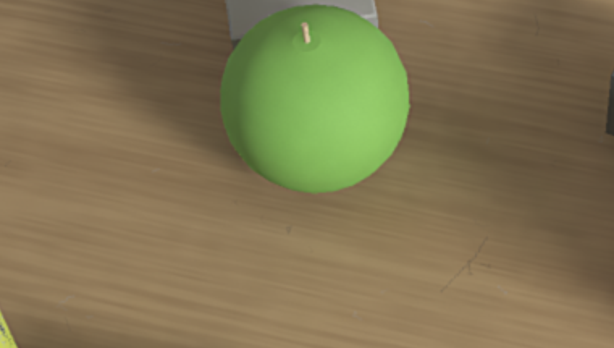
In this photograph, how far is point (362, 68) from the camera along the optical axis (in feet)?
2.277

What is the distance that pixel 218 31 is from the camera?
80.9 cm

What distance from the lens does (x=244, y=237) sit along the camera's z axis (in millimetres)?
734

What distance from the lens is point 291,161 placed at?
2.292 feet
